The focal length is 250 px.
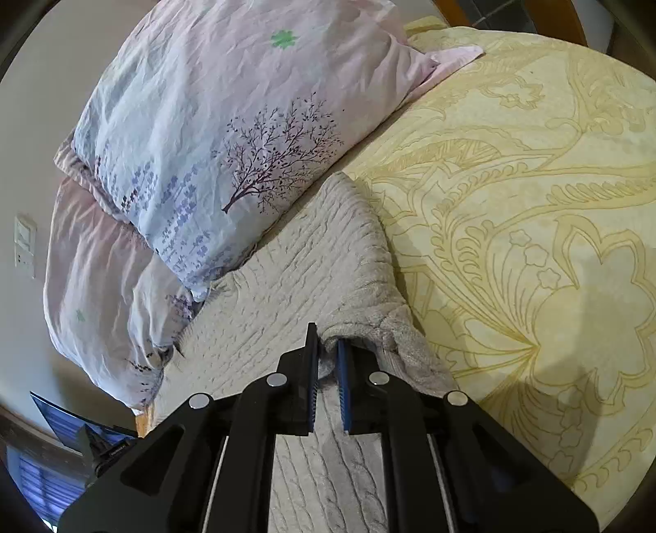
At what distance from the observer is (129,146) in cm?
20.6

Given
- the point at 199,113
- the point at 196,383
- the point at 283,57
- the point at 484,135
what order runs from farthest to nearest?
1. the point at 196,383
2. the point at 199,113
3. the point at 283,57
4. the point at 484,135

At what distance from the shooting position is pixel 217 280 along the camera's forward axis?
28.6 centimetres

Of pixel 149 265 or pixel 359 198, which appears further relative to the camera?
pixel 149 265

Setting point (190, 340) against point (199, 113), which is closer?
point (199, 113)

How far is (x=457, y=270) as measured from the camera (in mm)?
119

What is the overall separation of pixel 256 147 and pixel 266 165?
20mm

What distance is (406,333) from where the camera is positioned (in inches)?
3.90

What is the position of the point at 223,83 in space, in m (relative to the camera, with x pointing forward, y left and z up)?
(0.172, 0.095, 0.167)

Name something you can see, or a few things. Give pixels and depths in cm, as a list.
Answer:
- pillows (197, 123): 18.9 cm

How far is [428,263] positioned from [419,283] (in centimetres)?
1.2

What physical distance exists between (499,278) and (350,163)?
178 millimetres

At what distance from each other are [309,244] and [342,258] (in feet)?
0.155

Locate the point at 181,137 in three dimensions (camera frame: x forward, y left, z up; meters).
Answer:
(0.195, 0.144, 0.126)

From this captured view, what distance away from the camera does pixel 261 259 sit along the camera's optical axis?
9.99 inches

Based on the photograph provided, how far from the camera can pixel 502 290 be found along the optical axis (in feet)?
0.319

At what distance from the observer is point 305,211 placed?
0.748ft

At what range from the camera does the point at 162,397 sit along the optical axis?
0.351 m
